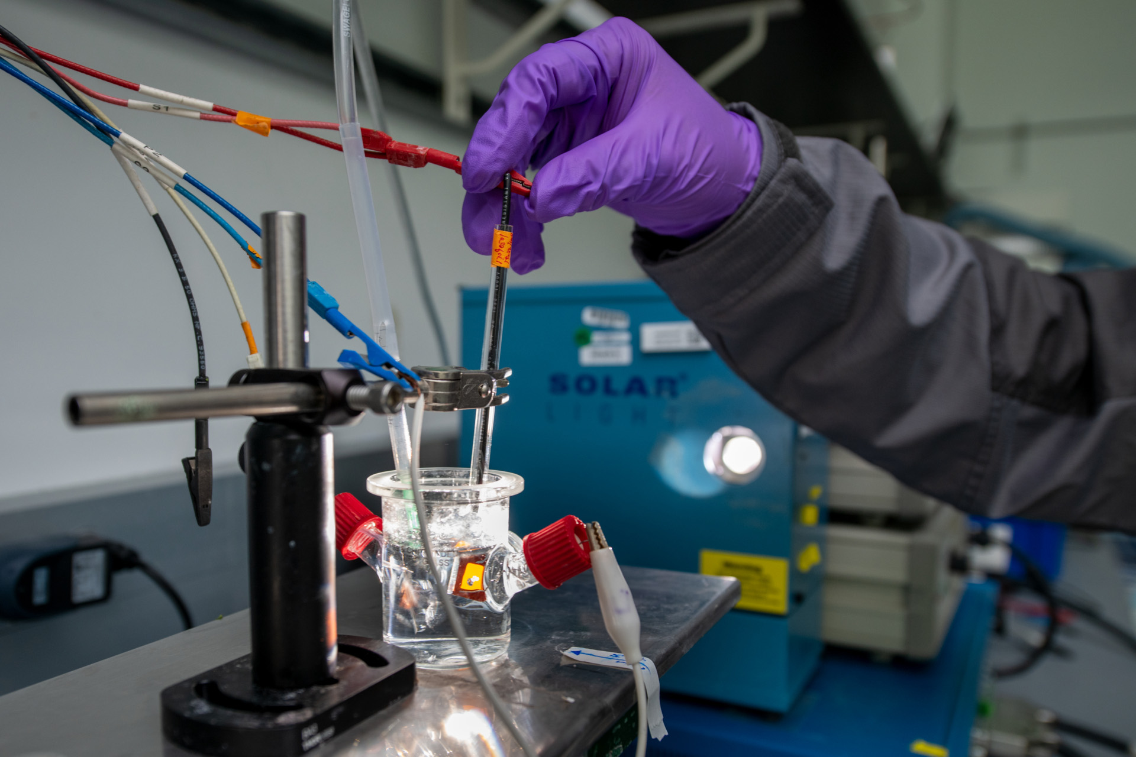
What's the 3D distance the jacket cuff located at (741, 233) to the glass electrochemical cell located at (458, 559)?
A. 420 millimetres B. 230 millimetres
B.

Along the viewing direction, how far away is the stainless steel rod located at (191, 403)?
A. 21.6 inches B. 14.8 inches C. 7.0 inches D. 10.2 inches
D.

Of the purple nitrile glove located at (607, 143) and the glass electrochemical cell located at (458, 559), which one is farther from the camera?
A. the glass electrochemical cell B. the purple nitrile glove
B.

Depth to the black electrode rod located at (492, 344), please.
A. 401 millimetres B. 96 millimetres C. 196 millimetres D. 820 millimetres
A.

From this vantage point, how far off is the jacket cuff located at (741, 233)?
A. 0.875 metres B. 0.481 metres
B.

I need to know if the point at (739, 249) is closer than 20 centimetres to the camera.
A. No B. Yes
A.

